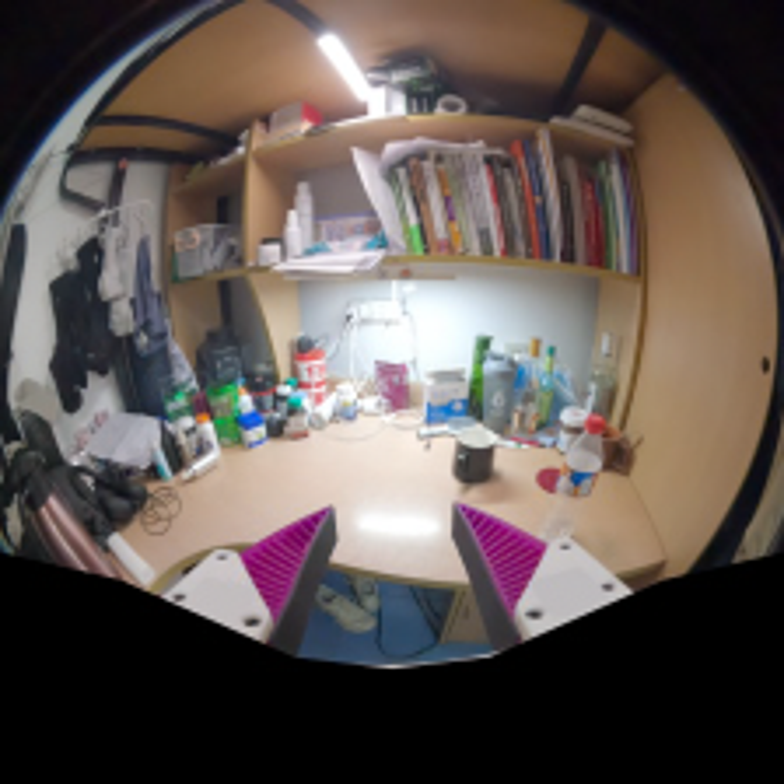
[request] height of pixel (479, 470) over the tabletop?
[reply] Its height is 3.5 cm.
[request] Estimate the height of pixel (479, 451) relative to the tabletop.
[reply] Its height is 8.2 cm.
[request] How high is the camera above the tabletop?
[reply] It's 43.4 cm up.
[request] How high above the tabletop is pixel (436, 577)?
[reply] Its height is 0.0 cm.
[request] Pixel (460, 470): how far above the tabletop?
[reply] Its height is 3.9 cm.
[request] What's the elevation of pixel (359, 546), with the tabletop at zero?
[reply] Its height is 0.0 cm.
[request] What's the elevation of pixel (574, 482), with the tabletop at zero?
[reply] Its height is 16.2 cm.
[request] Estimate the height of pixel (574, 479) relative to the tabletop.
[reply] It's 16.8 cm up.
